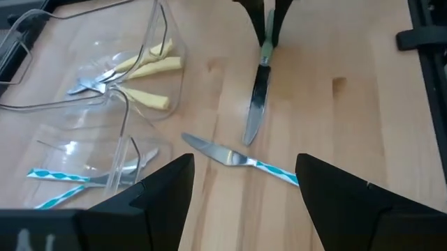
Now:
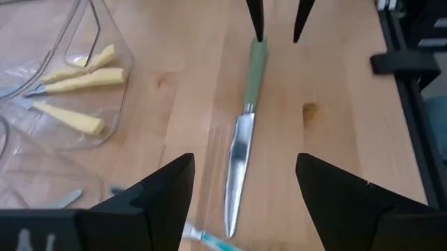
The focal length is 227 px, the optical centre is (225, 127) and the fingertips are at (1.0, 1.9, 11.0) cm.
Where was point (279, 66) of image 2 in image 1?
[310, 47]
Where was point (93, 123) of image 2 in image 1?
[162, 100]
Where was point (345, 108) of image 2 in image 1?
[369, 82]
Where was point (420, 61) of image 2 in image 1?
[443, 35]
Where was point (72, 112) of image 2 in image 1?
[146, 92]
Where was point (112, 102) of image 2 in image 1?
[174, 84]
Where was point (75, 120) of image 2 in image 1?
[148, 99]
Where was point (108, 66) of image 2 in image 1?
[169, 55]
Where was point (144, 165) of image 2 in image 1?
[201, 132]
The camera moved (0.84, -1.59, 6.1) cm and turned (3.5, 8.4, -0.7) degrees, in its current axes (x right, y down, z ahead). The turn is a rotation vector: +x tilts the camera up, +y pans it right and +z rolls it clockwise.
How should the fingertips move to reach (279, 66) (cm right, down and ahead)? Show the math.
In image 1: (310, 47)
Lens distortion: small
Without the rotation = (310, 47) rotated by (-3.5, -8.4, 0.7) degrees = (273, 66)
Parallax in x = 273 - 279 = -6 px, too small to triangulate
Depth: about 25.7 cm
Right of the camera = (x - centre x) * depth / focal length = (279 - 225) * 25.7 / 227 = 6.1 cm
Down from the camera = (y - centre y) * depth / focal length = (66 - 127) * 25.7 / 227 = -6.9 cm
Offset = (right, down, depth) - fingertips = (6.1, -6.9, 25.7) - (1.0, 1.9, 11.0) = (5.1, -8.8, 14.7) cm
If I closed now, would that point be between the fingertips? no
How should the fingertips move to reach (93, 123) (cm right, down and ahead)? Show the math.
In image 1: (162, 100)
Lens distortion: small
Without the rotation = (162, 100) rotated by (-3.5, -8.4, 0.7) degrees = (125, 112)
Parallax in x = 125 - 93 = 32 px
Pixels from centre = 125 - 225 = -100 px
Depth = (focal length * move right - pixels from centre * move ahead) / parallax = (227 * 0.84 - (-100) * 6.1) / 32 = (190.68 - (-610)) / 32 = 800.68 / 32 = 25.0 cm
Right of the camera = (x - centre x) * depth / focal length = (93 - 225) * 25.0 / 227 = -14.5 cm
Down from the camera = (y - centre y) * depth / focal length = (123 - 127) * 25.0 / 227 = -0.4 cm
Offset = (right, down, depth) - fingertips = (-14.5, -0.4, 25.0) - (1.0, 1.9, 11.0) = (-15.5, -2.3, 14.0) cm
If I closed now, would that point be between the fingertips? no
